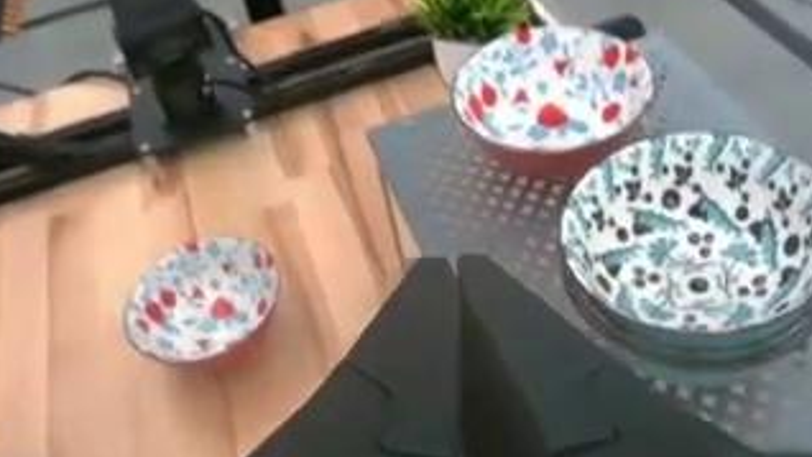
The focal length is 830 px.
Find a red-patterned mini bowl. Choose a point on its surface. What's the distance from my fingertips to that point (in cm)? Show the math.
Where the fingertips would meet: pixel (454, 292), depth ≈ 10.9 cm
Red-patterned mini bowl: pixel (552, 85), depth ≈ 54.8 cm
Ahead = object depth - fingertip depth = 54.8 - 10.9 = 43.9 cm
Right of the fingertips ≈ 10.8 cm
Down from the fingertips ≈ -6.2 cm
Distance = √(ahead² + right² + down²) = √(43.9² + 10.8² + (-6.2)²) = 45.6 cm
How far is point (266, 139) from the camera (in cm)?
84.1
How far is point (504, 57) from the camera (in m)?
0.543
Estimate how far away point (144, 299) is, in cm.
64.7
